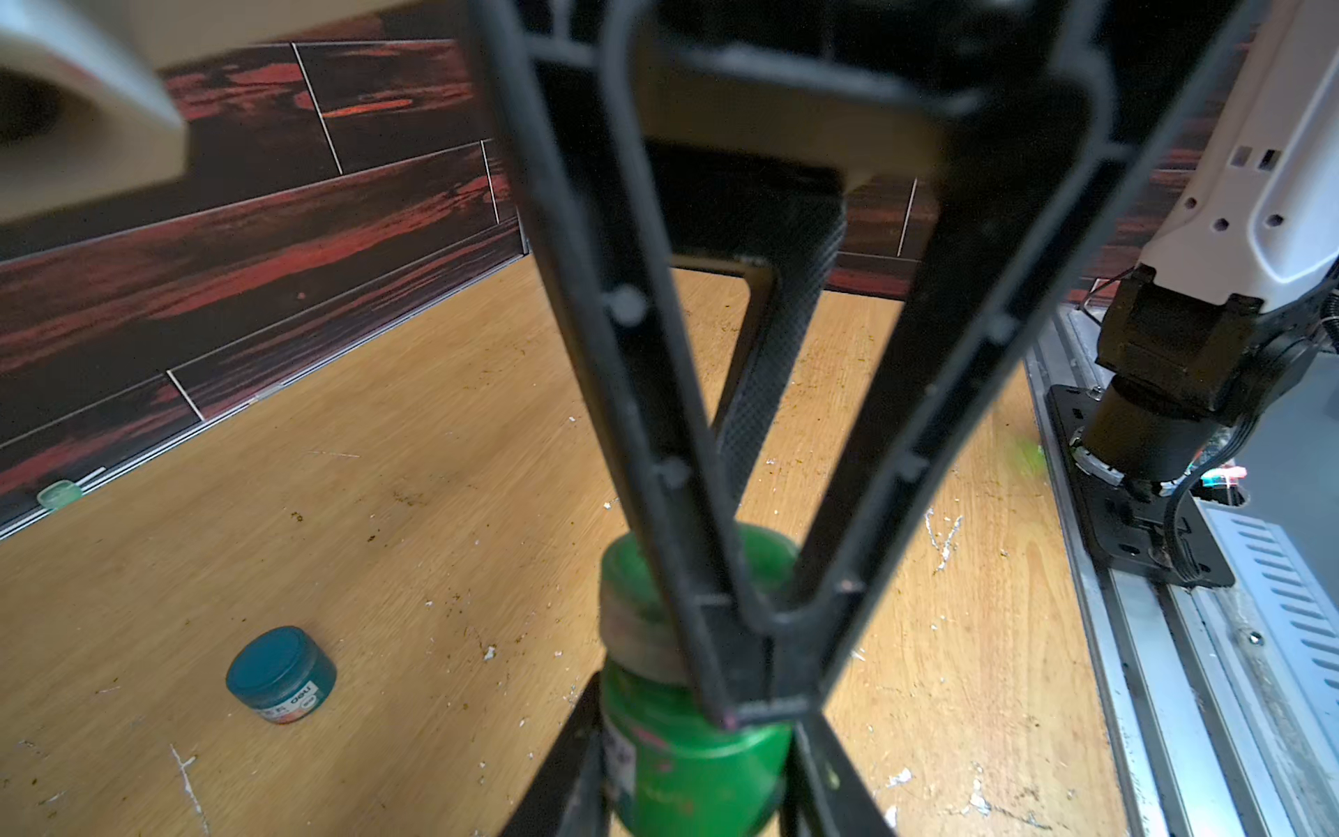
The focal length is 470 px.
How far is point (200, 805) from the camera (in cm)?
21.4
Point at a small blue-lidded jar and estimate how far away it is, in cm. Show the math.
Position in the image: (281, 672)
Opposite edges: (248, 643), (315, 709)
Apparent span = √((315 - 248)² + (709 - 643)²) = 94 px
Actual span ≈ 4.5 cm
Depth = focal length · actual span / apparent span = 470 · 4.5 / 94 = 22.5 cm
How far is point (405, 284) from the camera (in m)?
0.607
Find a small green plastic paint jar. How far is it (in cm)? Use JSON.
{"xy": [694, 777], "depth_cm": 6.5}
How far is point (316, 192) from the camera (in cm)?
49.1
